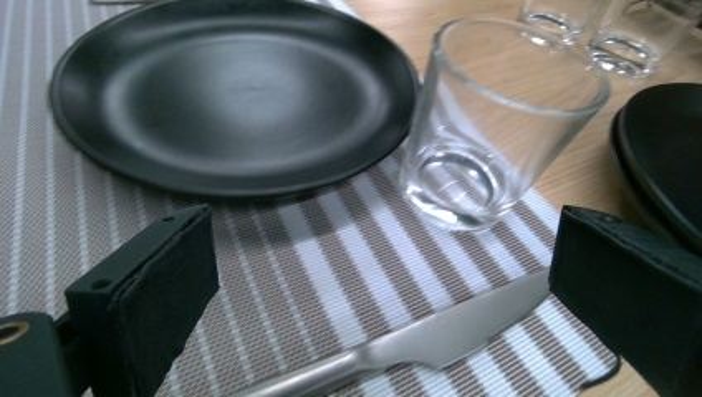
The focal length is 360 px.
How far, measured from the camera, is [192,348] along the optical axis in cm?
14.1

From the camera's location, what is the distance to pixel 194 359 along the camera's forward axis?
0.138 meters

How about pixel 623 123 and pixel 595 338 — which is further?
pixel 623 123

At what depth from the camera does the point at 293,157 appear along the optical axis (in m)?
0.204

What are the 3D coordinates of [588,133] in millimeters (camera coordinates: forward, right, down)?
(268, 181, -49)

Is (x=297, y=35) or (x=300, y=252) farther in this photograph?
(x=297, y=35)

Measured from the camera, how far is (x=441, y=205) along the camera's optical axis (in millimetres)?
180

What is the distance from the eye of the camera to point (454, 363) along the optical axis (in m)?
0.149

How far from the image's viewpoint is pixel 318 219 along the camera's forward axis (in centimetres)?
18.8

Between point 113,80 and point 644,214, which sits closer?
point 644,214

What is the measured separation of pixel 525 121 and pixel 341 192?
100 mm

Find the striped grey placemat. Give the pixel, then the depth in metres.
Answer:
[274, 272], 0.166 metres

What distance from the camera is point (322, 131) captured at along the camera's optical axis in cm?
22.2

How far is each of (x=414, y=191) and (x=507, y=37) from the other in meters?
0.086

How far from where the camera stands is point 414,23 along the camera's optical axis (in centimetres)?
35.0

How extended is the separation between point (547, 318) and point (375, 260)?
0.085m

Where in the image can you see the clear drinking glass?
(495,123)

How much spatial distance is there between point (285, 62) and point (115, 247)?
0.171 metres

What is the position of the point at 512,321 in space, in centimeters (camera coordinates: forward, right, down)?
(16.4, 7.5, 5.7)
